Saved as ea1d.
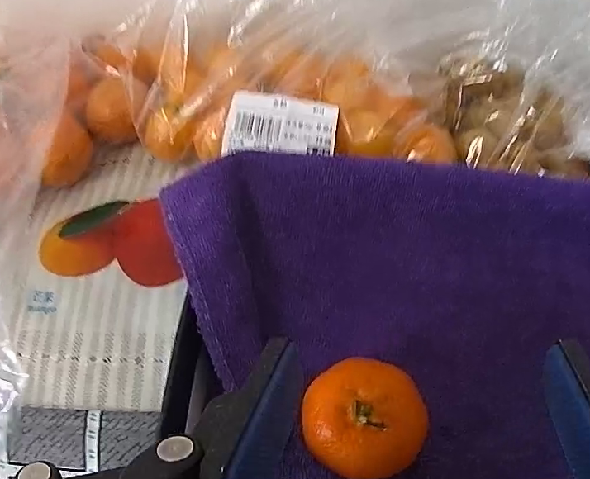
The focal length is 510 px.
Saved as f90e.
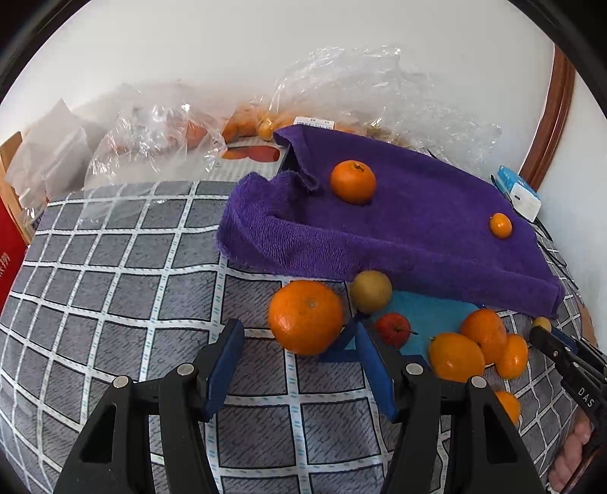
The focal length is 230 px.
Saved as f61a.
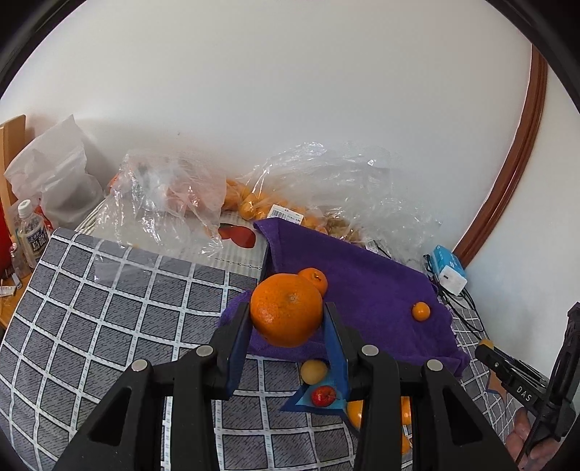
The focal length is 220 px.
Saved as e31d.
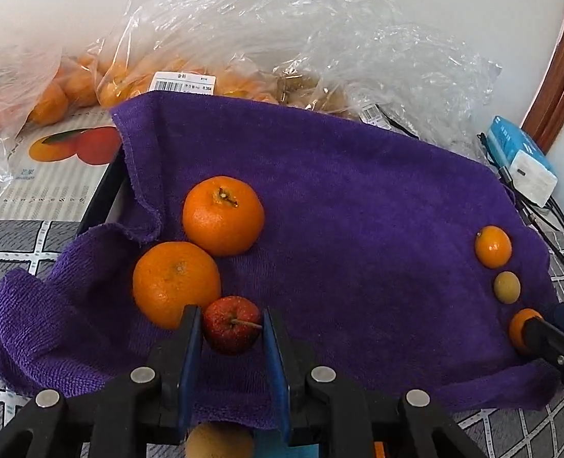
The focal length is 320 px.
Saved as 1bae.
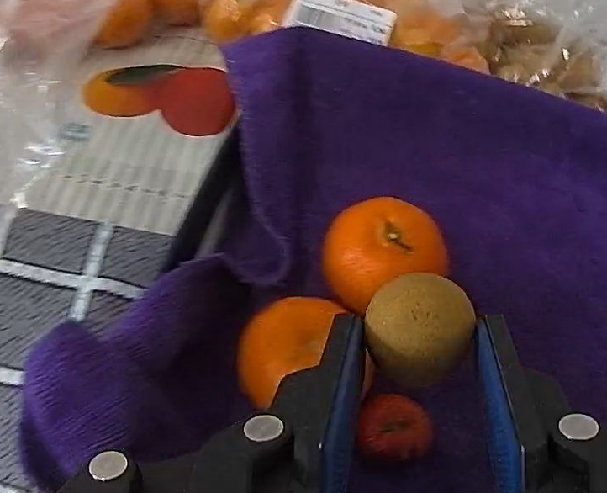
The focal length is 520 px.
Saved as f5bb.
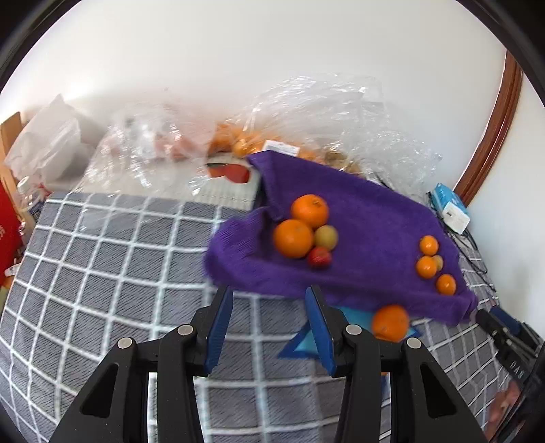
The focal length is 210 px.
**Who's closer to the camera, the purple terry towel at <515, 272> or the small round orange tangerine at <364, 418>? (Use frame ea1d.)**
Looks like the small round orange tangerine.

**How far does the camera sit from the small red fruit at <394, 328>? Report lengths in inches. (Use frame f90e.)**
Its depth is about 4.7 in.

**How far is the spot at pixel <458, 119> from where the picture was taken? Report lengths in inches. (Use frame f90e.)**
Roughly 10.9 in from the viewpoint.

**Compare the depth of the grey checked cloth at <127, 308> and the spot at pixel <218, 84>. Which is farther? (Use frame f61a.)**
The spot at pixel <218, 84>, by depth.

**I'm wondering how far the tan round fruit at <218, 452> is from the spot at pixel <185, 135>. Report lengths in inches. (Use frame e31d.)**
Roughly 7.7 in in a straight line.

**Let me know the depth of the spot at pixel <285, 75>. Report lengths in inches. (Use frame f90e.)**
Depth: 10.5 in.

